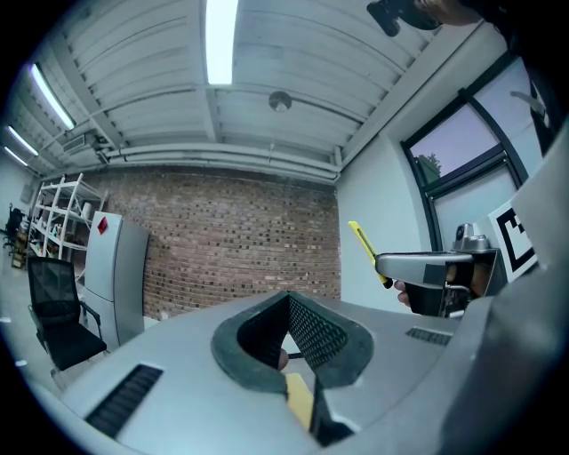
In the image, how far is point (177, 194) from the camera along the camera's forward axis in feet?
4.824

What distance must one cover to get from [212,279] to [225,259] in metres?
0.274

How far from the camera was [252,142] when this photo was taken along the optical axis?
168.5 centimetres

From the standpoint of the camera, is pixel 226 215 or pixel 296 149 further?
pixel 296 149

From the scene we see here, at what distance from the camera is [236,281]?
4.640 feet

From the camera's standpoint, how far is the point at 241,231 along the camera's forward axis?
5.153ft

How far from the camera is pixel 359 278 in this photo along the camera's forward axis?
138.8 centimetres

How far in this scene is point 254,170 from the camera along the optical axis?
5.890ft

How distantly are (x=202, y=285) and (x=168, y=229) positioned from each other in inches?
31.73

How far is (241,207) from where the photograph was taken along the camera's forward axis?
1.643m

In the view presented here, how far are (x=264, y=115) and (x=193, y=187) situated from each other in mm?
1273

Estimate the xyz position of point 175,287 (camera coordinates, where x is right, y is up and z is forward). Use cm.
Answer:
(-127.5, -71.8, 121.2)

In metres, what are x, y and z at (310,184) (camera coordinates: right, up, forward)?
(0.377, 0.631, 1.985)

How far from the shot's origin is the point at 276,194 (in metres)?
1.809

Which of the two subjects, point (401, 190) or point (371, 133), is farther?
point (371, 133)

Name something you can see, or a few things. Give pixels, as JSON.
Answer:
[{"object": "knife", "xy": [368, 249]}]

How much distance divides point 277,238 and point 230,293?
857mm

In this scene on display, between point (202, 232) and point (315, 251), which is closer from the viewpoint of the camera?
point (202, 232)
